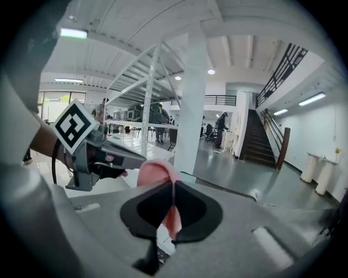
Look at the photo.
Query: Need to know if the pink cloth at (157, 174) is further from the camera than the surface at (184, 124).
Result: No
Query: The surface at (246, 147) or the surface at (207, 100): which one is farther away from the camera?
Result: The surface at (207, 100)
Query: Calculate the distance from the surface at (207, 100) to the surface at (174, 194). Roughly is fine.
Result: 6.80 m
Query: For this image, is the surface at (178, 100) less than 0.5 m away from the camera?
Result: No
